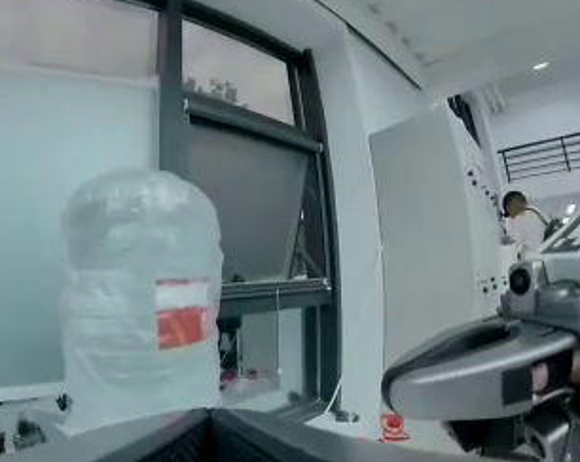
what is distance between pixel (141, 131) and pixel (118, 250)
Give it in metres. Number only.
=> 0.884
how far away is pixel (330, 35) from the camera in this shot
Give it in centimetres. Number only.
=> 169.5
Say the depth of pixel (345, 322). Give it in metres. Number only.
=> 1.508
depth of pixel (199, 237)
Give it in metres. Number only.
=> 0.423
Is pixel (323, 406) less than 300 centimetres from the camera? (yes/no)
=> Yes
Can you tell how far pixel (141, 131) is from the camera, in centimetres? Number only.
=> 101.4
